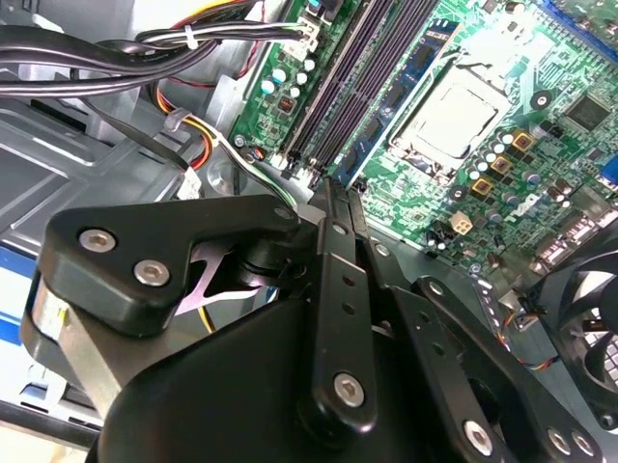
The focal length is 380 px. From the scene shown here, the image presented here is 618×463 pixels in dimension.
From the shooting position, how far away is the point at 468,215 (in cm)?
27.8

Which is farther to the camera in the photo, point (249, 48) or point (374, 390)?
point (249, 48)

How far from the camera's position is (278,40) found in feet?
0.608

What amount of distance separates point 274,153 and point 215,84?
5.9 cm

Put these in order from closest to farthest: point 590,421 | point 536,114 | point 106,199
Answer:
point 106,199 < point 590,421 < point 536,114

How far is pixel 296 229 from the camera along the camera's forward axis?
4.53 inches

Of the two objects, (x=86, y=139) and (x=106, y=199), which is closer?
(x=106, y=199)

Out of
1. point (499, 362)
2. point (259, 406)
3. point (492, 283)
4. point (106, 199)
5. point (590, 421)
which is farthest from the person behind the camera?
point (492, 283)

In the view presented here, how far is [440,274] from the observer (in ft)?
0.982

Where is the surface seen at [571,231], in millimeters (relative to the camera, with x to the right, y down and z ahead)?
(190, 2, 273)

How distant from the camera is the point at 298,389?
6.7cm

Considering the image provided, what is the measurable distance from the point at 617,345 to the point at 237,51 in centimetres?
27.0

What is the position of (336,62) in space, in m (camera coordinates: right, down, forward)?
(0.016, -0.095, 0.217)

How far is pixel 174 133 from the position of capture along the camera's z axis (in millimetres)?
236

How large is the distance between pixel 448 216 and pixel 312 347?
0.235 meters

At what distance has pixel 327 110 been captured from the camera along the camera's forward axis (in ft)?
0.775

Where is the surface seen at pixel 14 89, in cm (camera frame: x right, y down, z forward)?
(-11.7, -5.6, 15.1)

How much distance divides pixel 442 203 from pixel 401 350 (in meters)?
0.206

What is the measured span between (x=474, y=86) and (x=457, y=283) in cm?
15.0

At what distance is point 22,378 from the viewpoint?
0.167 meters

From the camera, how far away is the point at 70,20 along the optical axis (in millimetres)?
236

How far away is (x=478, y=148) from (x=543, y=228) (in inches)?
3.42

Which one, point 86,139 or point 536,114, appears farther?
point 86,139
